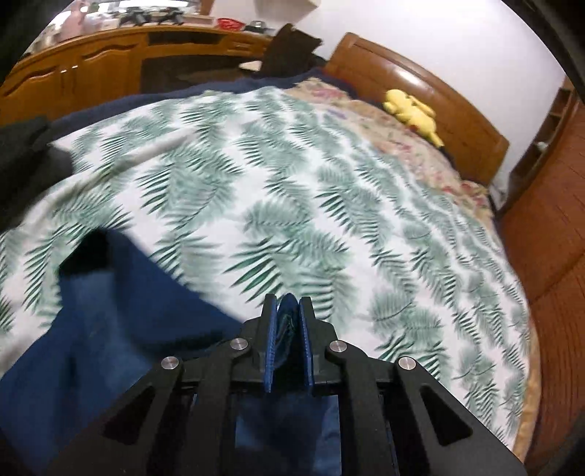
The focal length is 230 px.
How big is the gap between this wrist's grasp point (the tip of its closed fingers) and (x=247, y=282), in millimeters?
115

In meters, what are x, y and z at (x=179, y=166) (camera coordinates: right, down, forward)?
(-0.161, -0.117, 0.301)

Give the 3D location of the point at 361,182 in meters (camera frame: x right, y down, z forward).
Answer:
(0.170, -0.136, 0.469)

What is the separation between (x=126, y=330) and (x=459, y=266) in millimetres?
579

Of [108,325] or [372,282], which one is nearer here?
[108,325]

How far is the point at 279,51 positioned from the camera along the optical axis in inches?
32.03

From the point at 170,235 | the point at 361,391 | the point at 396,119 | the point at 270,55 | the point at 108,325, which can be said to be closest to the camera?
the point at 361,391

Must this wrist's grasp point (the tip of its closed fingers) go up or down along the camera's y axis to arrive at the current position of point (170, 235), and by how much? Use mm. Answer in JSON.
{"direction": "up", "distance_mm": 46}

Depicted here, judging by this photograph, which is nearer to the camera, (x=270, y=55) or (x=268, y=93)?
(x=268, y=93)

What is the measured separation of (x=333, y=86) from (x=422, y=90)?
649 mm

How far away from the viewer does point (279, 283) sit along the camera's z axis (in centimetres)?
24.9

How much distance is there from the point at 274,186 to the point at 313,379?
0.317 m

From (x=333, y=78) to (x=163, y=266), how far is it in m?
1.551

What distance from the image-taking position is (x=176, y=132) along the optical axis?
0.343m

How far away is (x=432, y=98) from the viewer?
103.9cm

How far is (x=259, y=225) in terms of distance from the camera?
0.950ft

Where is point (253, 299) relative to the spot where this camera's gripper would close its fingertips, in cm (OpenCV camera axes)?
(-3.5, 2.2, 9.7)

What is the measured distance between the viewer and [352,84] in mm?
1228

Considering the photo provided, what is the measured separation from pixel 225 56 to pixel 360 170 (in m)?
1.276

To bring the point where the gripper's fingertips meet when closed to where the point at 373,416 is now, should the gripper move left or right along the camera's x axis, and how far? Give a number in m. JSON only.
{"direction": "right", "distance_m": 0.022}

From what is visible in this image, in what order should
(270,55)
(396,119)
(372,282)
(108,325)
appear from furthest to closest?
(396,119) > (270,55) > (372,282) > (108,325)

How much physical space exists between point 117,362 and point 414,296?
38.5 centimetres

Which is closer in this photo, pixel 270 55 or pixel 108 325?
pixel 108 325

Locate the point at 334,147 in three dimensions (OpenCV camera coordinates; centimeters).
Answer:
(12.8, -25.1, 54.1)

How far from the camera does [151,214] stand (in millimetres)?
238

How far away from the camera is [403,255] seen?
0.356 m

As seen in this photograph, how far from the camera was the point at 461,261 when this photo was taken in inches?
16.04
